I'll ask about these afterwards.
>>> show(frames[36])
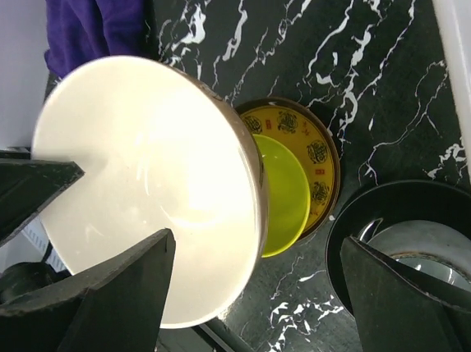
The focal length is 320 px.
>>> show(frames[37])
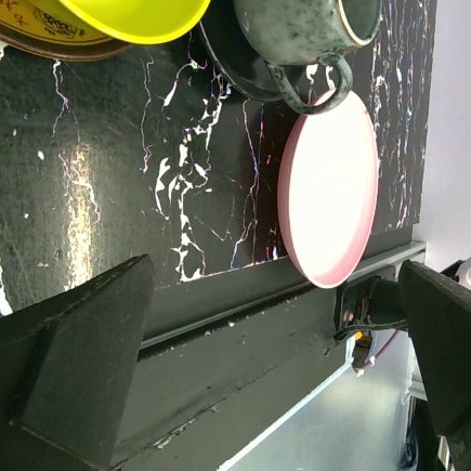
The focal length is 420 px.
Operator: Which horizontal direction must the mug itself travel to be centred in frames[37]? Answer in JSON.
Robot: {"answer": "left"}
